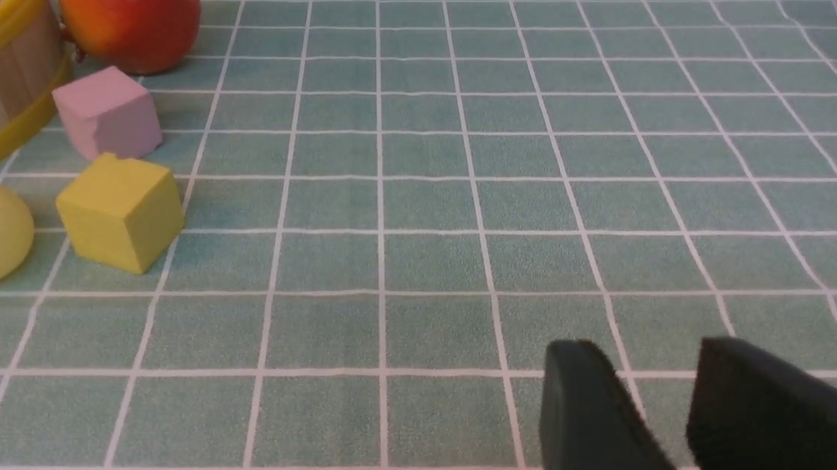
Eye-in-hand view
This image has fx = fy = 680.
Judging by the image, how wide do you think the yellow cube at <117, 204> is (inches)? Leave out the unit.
2.1
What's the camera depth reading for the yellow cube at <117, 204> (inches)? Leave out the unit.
11.4
